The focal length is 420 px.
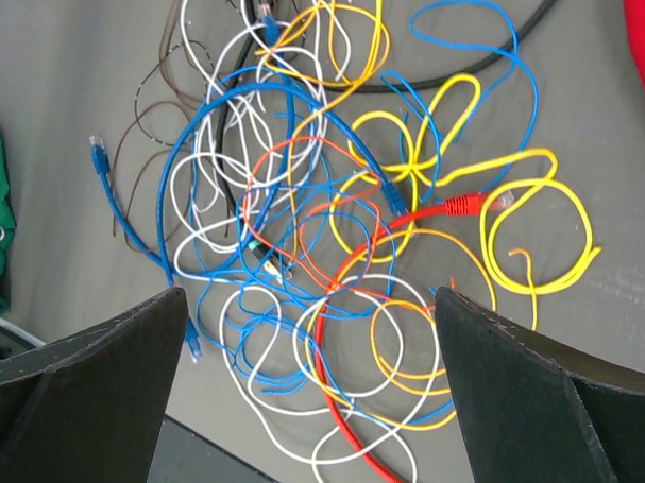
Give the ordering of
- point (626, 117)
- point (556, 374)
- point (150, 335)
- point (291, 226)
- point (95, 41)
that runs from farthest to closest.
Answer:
point (95, 41), point (291, 226), point (626, 117), point (150, 335), point (556, 374)

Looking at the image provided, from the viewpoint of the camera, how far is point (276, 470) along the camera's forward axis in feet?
1.144

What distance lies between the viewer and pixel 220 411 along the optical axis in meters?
0.375

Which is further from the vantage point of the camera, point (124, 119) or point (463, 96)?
point (124, 119)

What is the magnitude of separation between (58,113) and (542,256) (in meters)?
0.526

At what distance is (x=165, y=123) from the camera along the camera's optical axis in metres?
0.411

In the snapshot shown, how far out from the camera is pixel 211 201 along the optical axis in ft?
1.256

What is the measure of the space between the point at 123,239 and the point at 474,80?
0.363 metres

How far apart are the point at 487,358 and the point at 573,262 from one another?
19.7cm

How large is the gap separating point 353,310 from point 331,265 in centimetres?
3.9

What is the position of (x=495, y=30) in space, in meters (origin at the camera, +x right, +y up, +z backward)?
(0.120, 0.146, -0.285)

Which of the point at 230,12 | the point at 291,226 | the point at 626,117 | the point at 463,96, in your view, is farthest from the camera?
the point at 230,12

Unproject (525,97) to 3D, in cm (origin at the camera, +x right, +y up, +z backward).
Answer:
(13.5, 9.6, -27.6)

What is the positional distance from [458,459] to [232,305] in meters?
0.216

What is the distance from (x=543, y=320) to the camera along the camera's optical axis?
0.268 metres

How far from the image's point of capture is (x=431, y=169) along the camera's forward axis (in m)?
0.297

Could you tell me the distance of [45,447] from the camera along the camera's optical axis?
71mm

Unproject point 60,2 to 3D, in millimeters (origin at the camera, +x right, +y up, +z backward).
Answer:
(-312, 284, -487)

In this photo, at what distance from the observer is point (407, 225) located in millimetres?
303

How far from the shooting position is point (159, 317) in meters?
0.122

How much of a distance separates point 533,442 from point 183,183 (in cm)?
37.4

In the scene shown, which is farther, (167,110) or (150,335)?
(167,110)

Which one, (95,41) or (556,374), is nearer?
(556,374)
